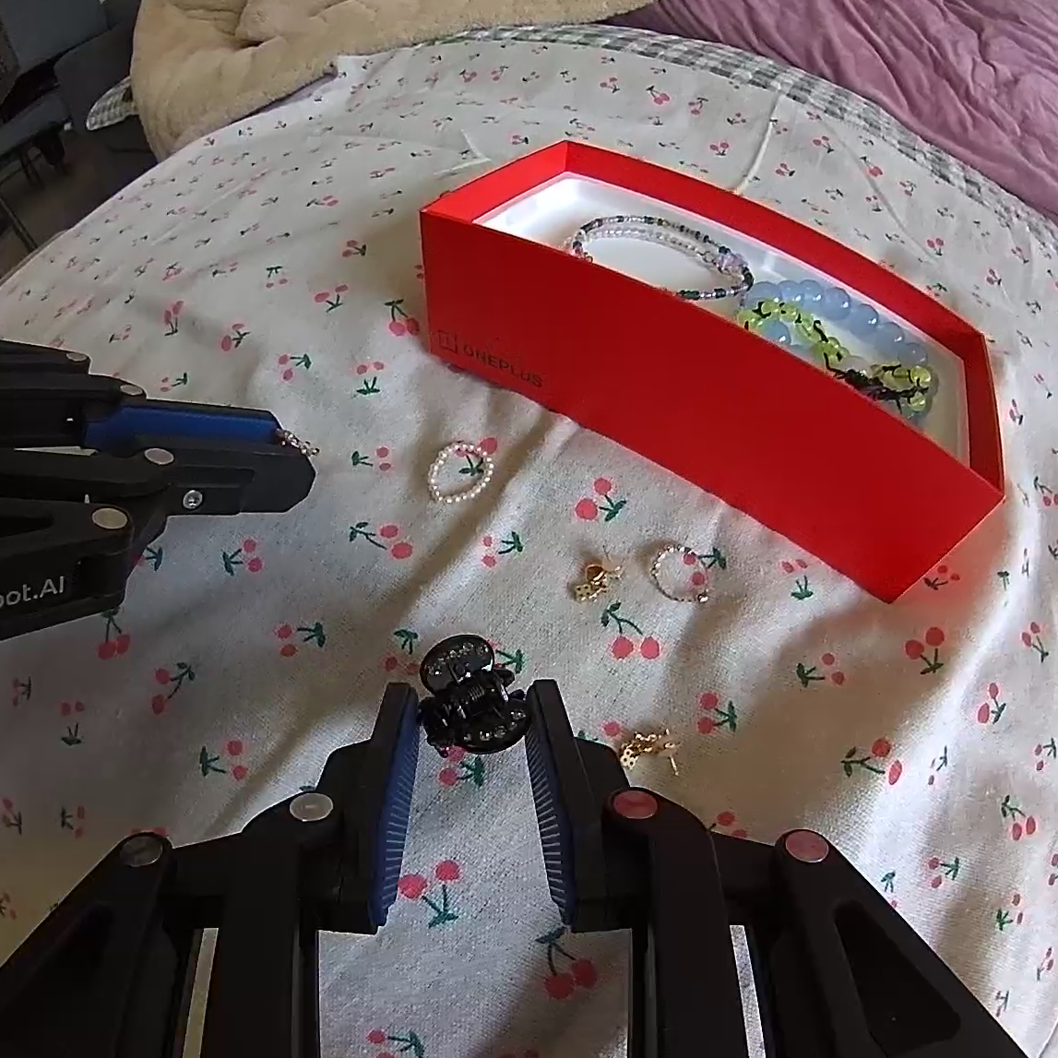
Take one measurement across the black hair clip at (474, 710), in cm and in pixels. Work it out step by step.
Actual size ≈ 2.5 cm
Opposite edges: (471, 635), (476, 753)
Size in the image = √((476 - 471)² + (753 - 635)²) = 118 px
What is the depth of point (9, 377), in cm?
10.5
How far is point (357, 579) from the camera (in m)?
0.152
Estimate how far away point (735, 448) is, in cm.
14.1
